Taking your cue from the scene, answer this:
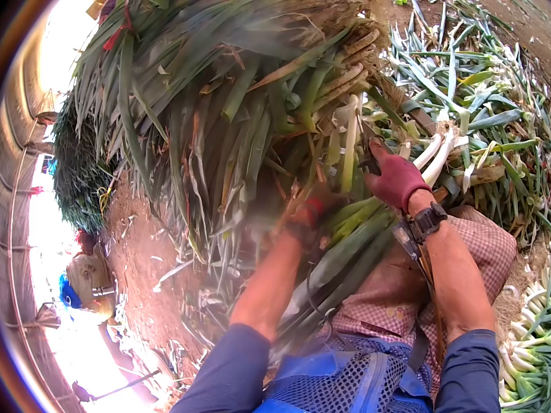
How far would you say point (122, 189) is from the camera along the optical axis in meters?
1.53

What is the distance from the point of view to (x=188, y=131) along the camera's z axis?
1.390ft

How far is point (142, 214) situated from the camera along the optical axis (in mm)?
1319

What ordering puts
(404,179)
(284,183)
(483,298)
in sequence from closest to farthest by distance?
(483,298), (404,179), (284,183)

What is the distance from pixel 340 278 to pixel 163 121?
549 mm

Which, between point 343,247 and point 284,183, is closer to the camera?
point 343,247

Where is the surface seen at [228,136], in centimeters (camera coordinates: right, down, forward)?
(-11.1, -15.8, 45.2)

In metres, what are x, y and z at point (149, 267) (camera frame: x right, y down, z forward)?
(-0.924, 0.425, 1.274)

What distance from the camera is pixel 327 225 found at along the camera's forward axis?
1.299 ft

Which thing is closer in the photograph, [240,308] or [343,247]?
[240,308]

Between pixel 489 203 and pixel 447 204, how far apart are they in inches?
7.89

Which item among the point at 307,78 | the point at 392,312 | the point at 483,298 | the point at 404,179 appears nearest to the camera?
the point at 483,298

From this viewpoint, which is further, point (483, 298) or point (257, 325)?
point (257, 325)

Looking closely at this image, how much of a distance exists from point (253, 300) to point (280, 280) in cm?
5.6

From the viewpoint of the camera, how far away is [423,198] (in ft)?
0.82

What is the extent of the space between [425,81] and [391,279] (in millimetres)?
723

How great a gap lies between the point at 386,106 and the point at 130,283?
2.06 m

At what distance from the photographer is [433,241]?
0.750ft

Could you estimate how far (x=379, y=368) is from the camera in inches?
6.85

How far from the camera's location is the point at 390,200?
0.29 m

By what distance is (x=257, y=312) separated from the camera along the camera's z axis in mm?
292

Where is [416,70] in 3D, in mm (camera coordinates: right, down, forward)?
(545, -570, 582)

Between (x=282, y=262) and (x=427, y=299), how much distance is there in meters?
0.29
